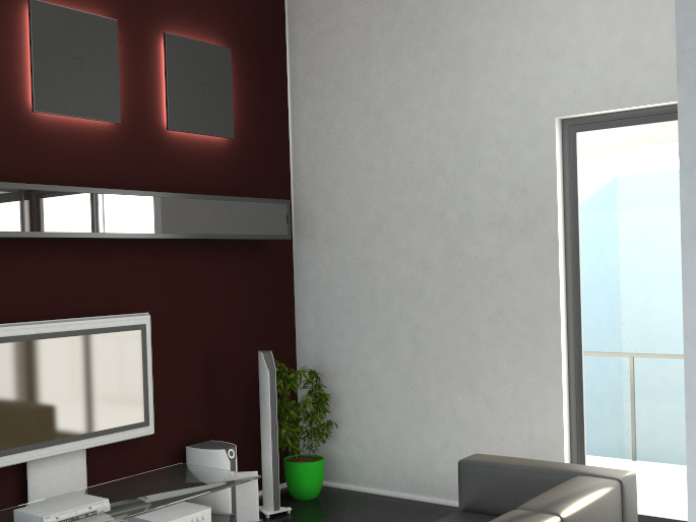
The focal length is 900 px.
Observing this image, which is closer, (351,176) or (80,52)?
(80,52)

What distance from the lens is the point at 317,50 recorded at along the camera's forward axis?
7225 millimetres

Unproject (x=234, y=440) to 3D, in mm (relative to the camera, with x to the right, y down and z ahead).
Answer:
(-860, 1356, 6737)

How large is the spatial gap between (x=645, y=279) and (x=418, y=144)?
6.16ft

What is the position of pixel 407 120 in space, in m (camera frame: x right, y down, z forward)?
(0.44, -1.04, 6.76)

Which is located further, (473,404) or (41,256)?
(473,404)

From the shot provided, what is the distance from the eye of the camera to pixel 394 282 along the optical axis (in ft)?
22.4

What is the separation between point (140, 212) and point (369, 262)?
2.01 m

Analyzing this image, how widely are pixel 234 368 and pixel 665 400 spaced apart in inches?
118

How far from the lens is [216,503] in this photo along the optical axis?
6.11m

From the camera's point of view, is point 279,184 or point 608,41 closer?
point 608,41

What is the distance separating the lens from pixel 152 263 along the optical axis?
20.1 ft

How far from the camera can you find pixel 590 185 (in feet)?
20.0

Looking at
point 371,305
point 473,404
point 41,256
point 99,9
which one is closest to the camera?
point 41,256

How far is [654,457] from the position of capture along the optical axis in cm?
587

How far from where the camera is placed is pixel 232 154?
6.82 meters

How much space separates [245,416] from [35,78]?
2967 mm

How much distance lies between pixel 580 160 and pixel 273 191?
2.40 m

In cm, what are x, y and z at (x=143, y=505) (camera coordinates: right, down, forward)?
(-117, 140, 506)

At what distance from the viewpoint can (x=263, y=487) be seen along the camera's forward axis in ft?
21.1

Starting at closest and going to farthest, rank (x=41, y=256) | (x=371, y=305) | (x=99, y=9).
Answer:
1. (x=41, y=256)
2. (x=99, y=9)
3. (x=371, y=305)

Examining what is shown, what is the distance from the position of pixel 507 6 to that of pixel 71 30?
9.59 ft

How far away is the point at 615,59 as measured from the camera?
232 inches
